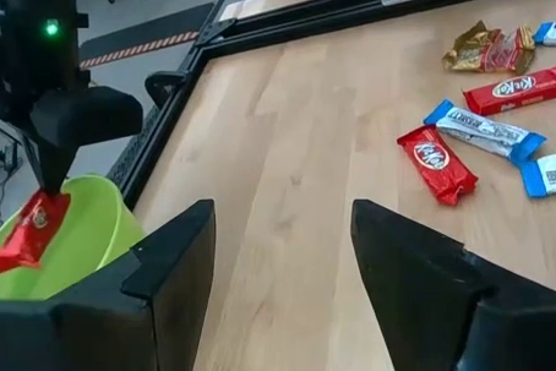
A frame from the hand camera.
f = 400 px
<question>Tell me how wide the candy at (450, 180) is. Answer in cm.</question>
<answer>3.1 cm</answer>
